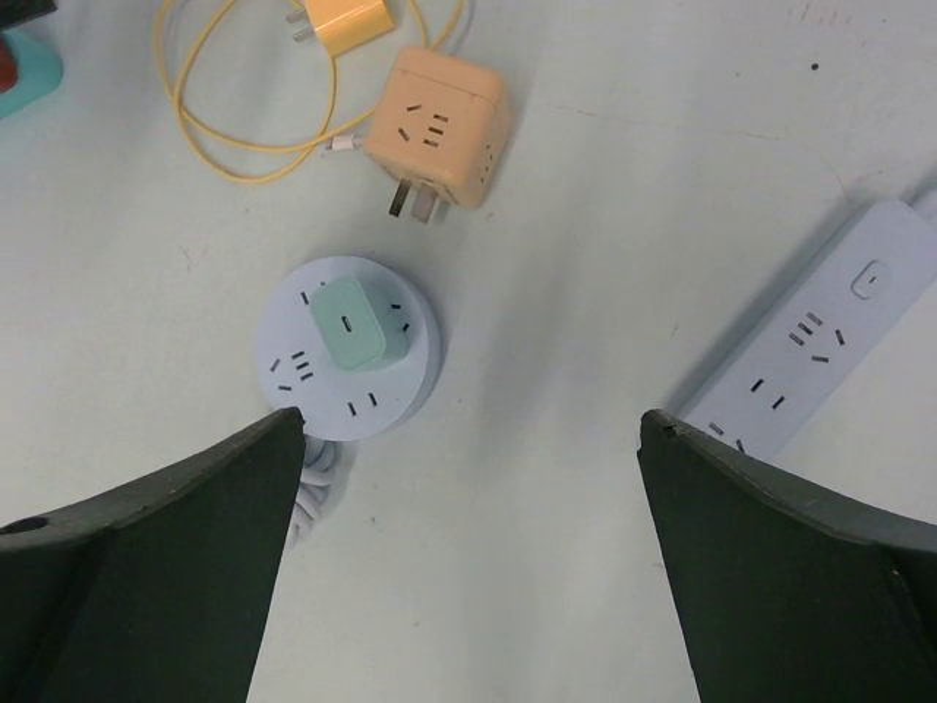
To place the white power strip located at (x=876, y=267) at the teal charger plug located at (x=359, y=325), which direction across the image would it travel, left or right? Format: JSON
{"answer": "left"}
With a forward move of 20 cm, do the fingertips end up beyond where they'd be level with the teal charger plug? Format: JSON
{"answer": true}
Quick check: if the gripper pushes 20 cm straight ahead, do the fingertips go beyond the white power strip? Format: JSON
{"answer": true}
